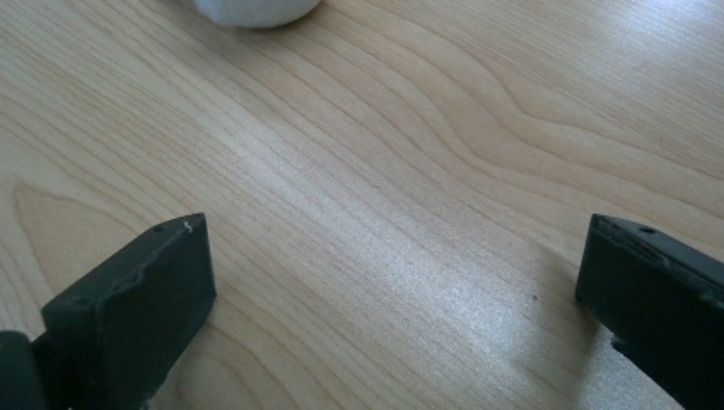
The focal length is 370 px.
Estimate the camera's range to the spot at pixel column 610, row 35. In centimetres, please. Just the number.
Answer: 14.0
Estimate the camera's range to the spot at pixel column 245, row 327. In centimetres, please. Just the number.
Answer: 9.3
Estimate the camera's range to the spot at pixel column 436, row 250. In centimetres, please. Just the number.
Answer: 10.2
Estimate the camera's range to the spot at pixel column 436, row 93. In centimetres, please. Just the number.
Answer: 12.7
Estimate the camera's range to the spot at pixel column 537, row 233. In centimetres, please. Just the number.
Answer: 10.4
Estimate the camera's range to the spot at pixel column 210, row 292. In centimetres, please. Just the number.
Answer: 9.0
